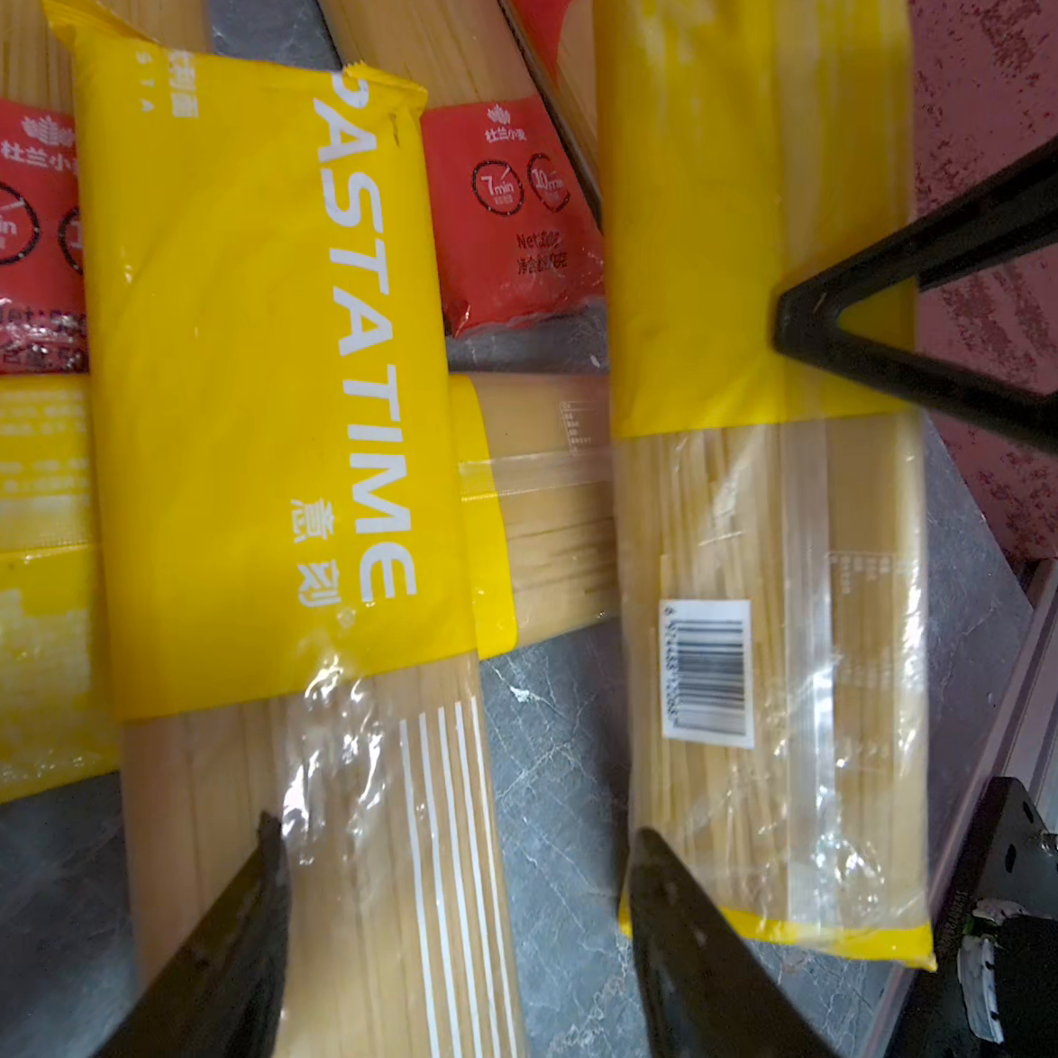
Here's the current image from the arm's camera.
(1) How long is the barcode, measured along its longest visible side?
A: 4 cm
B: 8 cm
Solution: A
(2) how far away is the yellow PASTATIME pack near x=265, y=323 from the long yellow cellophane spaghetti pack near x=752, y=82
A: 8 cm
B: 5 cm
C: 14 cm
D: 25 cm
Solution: C
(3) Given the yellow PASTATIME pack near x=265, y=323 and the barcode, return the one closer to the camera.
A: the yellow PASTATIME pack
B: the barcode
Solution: A
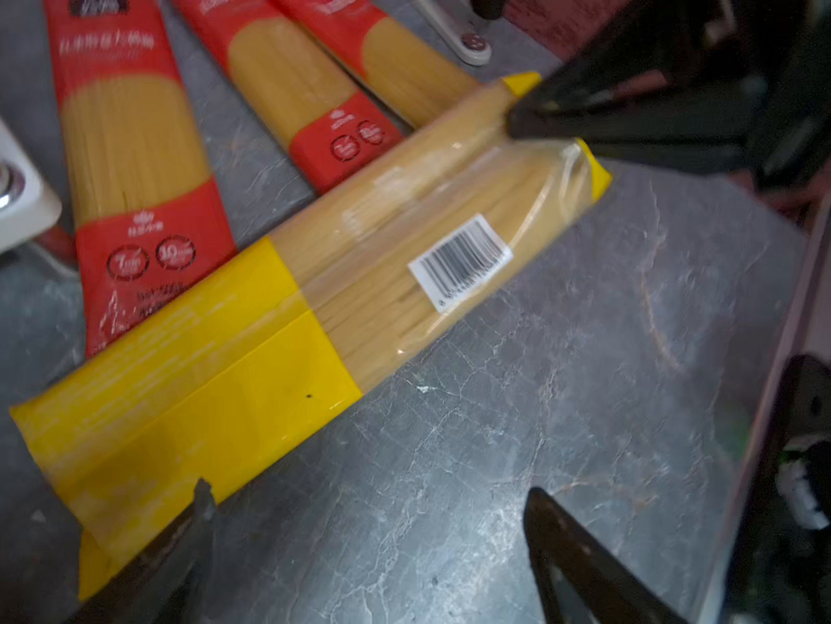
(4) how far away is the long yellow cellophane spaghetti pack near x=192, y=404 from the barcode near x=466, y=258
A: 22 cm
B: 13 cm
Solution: B
